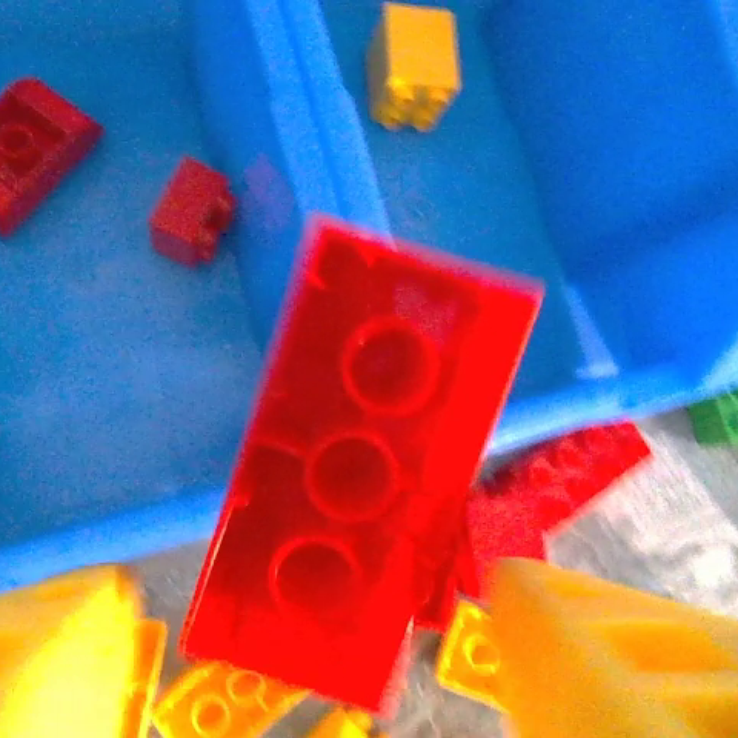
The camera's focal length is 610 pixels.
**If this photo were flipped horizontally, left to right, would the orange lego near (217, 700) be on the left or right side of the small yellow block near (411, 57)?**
right

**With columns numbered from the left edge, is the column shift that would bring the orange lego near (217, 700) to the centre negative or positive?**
positive

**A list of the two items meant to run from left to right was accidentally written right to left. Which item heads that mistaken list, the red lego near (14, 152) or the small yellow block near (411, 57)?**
the small yellow block

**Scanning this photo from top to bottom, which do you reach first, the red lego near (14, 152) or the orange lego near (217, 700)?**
the red lego

